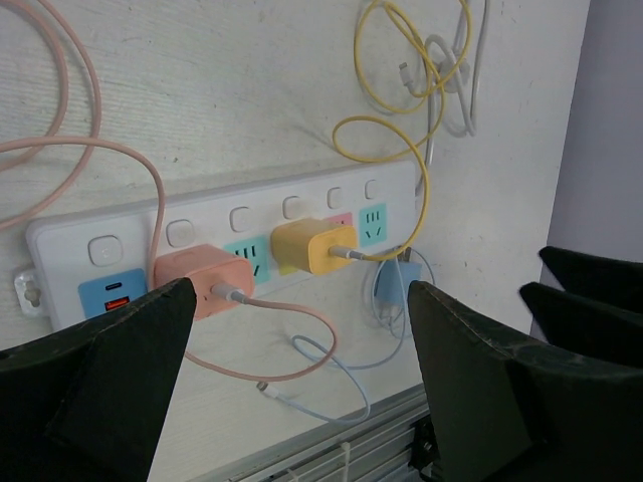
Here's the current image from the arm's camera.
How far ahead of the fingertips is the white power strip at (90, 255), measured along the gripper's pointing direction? The white power strip at (90, 255): 1.7 in.
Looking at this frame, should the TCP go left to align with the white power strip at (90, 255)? Yes
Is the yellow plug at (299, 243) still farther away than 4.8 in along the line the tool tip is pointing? No
